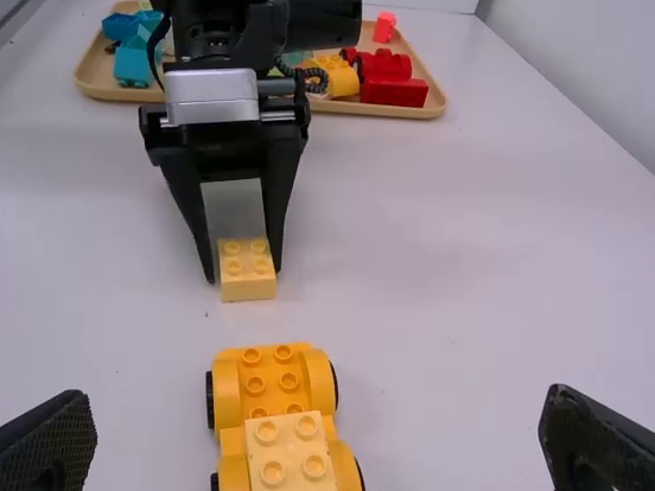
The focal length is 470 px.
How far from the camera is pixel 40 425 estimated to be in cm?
7.6

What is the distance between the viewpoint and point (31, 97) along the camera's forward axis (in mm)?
415

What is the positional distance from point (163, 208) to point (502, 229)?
260 mm

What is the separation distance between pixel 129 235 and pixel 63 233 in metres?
0.042

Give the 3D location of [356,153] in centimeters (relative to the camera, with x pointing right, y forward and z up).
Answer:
(2.6, 42.3, 8.3)

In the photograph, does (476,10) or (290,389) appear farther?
(476,10)

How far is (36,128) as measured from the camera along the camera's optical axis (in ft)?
1.247

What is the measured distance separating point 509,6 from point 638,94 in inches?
12.79

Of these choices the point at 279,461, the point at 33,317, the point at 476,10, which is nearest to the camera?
the point at 279,461

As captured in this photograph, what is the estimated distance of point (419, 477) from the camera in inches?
8.66

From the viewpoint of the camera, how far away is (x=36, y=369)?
22.8 centimetres

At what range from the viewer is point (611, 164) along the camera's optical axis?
48.1 centimetres

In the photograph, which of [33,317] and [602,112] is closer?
[33,317]

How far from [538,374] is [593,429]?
216mm

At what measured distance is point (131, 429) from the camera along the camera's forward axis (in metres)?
0.215

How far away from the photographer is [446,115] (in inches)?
19.91

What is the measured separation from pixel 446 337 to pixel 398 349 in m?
0.033

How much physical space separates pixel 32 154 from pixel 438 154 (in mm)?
347

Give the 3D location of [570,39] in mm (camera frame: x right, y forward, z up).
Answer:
(324, 626, 275)

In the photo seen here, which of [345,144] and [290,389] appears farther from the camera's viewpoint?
[345,144]

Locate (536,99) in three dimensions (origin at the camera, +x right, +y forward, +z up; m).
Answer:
(0.258, 0.578, 0.181)

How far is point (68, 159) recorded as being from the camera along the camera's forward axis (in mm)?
356

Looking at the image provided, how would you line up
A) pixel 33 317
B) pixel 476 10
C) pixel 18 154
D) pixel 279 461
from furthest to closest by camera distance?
pixel 476 10
pixel 18 154
pixel 33 317
pixel 279 461
